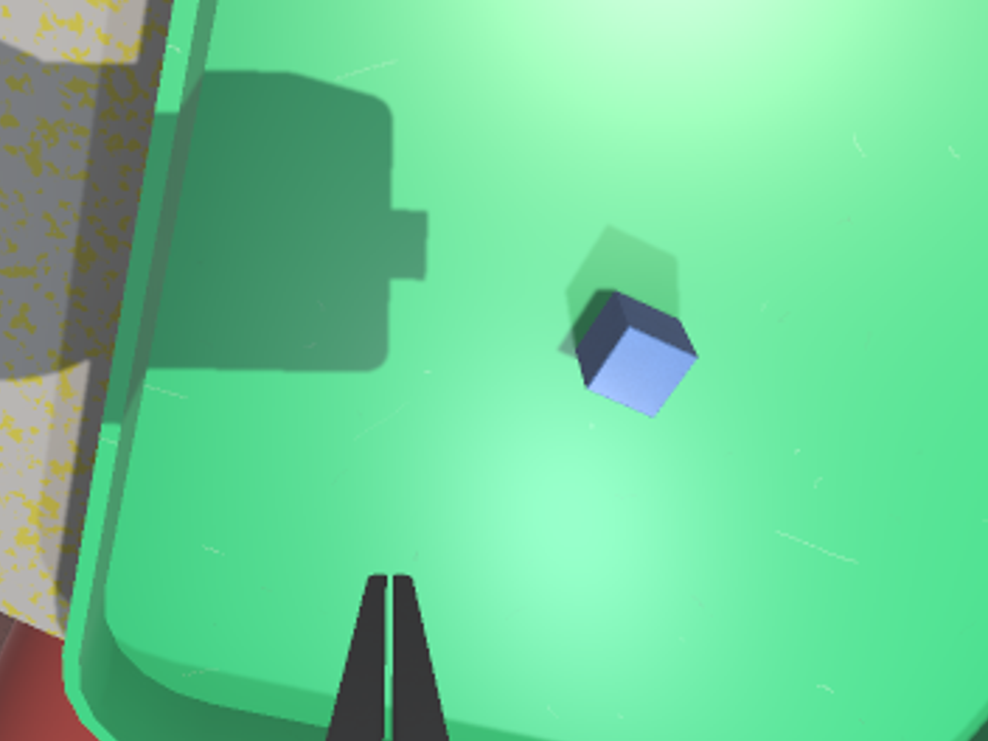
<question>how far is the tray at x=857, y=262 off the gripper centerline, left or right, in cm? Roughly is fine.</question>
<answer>Right: 11 centimetres.</answer>
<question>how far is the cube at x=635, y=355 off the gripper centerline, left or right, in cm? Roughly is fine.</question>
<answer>Right: 6 centimetres.</answer>
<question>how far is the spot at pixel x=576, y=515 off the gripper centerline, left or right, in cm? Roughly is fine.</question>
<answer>Right: 5 centimetres.</answer>
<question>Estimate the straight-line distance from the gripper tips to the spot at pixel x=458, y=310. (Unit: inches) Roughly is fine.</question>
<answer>4 inches.</answer>
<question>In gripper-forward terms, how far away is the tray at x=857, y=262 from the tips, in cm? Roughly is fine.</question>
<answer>11 centimetres.</answer>
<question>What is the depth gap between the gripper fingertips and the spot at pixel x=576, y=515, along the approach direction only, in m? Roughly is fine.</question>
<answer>0.11 metres.</answer>
